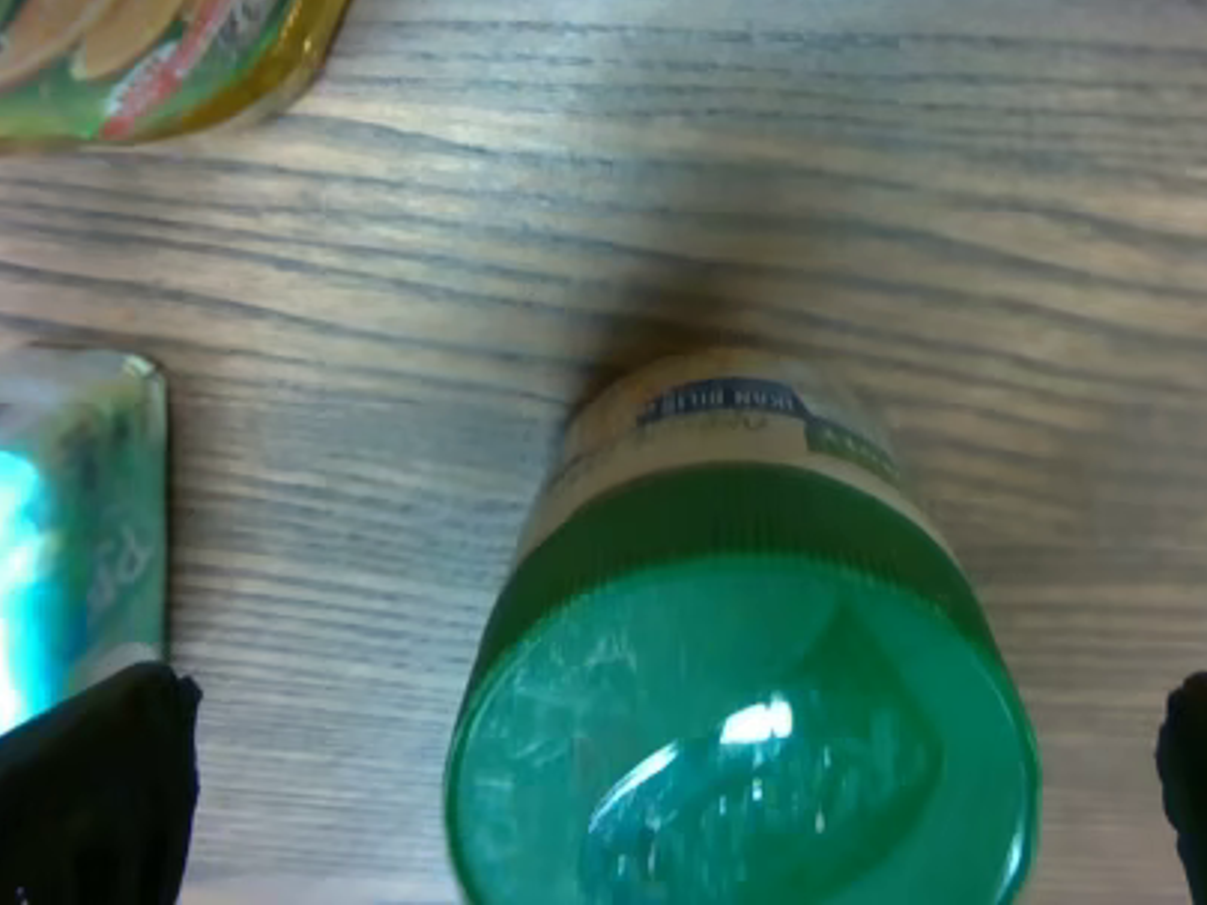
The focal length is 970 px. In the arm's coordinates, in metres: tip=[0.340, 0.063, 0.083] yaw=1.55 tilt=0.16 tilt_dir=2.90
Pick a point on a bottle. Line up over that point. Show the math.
Bottle: at (745, 736)
Going straight down, the gripper lands at: (696, 702)
Gap right in the picture ~ 0.004 m
Gap up in the picture ~ -0.004 m
Picture right, in the arm's axes = (cos(yaw), sin(yaw)) = (cos(1.55), sin(1.55)) = (0.021, 1.000)
Picture up, in the arm's axes = (-sin(yaw), cos(yaw)) = (-1.000, 0.021)
Move = gap right * picture right + gap up * picture up = 0.004 * (0.021, 1.000) + (-0.004) * (-1.000, 0.021) = (0.004, 0.004) m
New position = tip + move = (0.340, 0.063) + (0.004, 0.004) = (0.344, 0.067) m
Length of the move = sqrt(0.004**2 + 0.004**2) = 0.006 m
Already lined up (within 0.02 m)? 0.006 < 0.02, so yes
